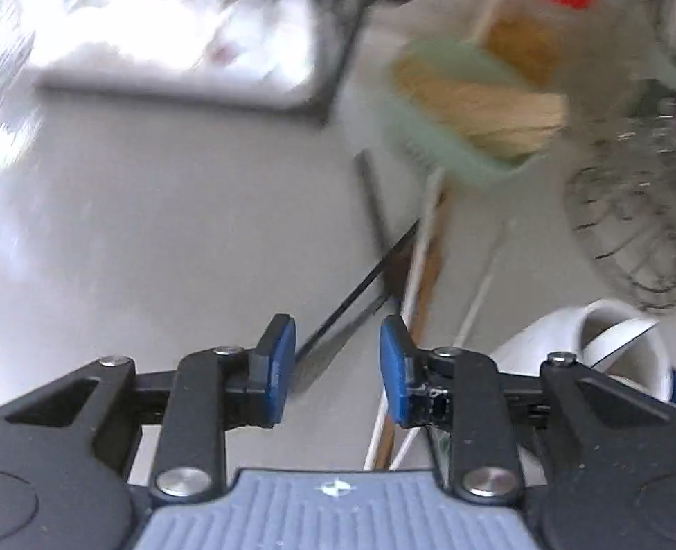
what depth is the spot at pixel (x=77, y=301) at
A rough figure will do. Roughly 11 in from the viewpoint.
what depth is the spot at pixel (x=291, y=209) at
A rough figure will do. Roughly 15 in from the viewpoint.
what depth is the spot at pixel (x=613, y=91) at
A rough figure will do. Roughly 18 in from the viewpoint.
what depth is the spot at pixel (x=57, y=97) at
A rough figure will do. Roughly 14 in from the viewpoint.
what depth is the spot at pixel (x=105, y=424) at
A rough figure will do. Roughly 3 in from the viewpoint.
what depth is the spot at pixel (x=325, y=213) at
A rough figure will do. Roughly 15 in from the viewpoint.
